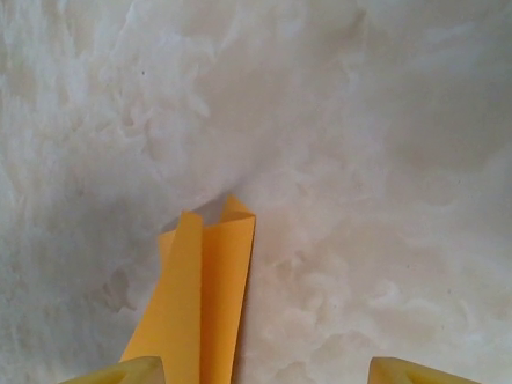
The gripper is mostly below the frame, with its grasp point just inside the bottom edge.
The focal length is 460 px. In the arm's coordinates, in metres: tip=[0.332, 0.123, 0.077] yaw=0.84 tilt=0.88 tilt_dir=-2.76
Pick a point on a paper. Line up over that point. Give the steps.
Paper: pixel (188, 327)
Spot straight below the gripper: (427, 308)
Gap right in the image: about -0.093 m
Gap up in the image: about -0.025 m
Image right, in the arm's axes = (cos(yaw), sin(yaw)) = (cos(0.84), sin(0.84)) = (0.667, 0.745)
Image up, in the arm's axes = (-sin(yaw), cos(yaw)) = (-0.745, 0.667)
Move = gap right * image right + gap up * image up = -0.093 * (0.667, 0.745) + (-0.025) * (-0.745, 0.667) = (-0.043, -0.086) m
New position = tip + move = (0.332, 0.123) + (-0.043, -0.086) = (0.289, 0.037) m
Length of the move = sqrt((-0.043)^2 + (-0.086)^2) = 0.096 m
Lined up to begin with (within 0.02 m)? 0.096 >= 0.02, so no
